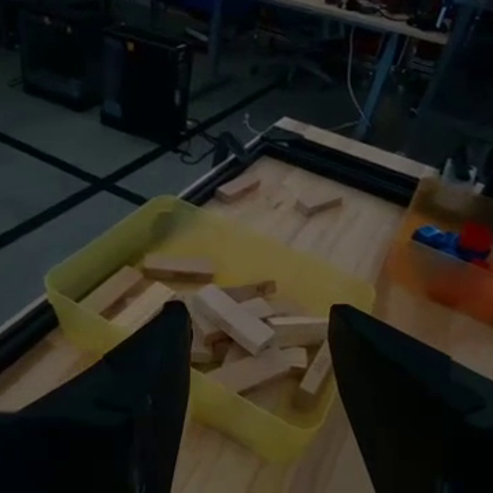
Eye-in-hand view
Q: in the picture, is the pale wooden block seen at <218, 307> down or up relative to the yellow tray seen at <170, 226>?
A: down
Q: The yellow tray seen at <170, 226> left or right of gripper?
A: left
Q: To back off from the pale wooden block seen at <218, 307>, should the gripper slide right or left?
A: right
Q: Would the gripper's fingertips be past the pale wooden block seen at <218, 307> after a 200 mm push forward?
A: no
